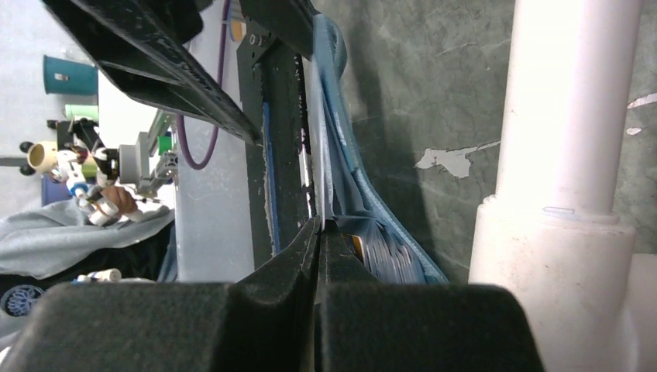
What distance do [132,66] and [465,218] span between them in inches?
6.79

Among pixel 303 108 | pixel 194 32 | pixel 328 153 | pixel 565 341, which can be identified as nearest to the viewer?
pixel 565 341

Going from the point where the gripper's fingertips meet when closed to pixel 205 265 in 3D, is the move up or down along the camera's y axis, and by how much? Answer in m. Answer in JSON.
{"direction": "down", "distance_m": 0.107}

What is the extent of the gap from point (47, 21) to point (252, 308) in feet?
10.026

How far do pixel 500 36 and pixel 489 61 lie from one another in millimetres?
11

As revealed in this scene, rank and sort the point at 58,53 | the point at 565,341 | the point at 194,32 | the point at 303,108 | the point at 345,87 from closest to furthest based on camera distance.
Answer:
the point at 565,341 → the point at 194,32 → the point at 345,87 → the point at 303,108 → the point at 58,53

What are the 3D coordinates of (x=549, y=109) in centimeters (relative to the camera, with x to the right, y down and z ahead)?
(4.8, -1.7, 7.5)

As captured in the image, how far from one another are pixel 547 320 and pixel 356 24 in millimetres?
204

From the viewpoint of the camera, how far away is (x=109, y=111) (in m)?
2.096

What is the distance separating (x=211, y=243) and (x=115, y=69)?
1.185 feet

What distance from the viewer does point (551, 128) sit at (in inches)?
2.94

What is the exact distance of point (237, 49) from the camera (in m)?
0.390

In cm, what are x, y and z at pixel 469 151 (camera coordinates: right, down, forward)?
(6.2, -1.5, 15.5)

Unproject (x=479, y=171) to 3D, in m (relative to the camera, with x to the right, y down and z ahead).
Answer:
(0.065, -0.006, 0.151)

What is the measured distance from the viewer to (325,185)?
120 millimetres

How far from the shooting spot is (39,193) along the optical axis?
6.830 feet

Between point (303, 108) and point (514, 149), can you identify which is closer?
point (514, 149)

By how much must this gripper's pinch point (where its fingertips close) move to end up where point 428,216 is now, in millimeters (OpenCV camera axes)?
(55, -2, 25)

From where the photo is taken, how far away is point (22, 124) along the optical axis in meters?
2.072

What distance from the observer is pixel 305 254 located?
0.099m

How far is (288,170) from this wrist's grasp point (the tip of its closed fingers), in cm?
15.7

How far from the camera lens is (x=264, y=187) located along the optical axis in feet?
1.071

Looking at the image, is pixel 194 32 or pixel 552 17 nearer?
pixel 552 17

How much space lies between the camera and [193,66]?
141mm

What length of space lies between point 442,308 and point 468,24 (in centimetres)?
15.9

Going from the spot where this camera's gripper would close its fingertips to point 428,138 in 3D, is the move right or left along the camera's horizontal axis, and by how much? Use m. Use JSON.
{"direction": "right", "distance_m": 0.054}
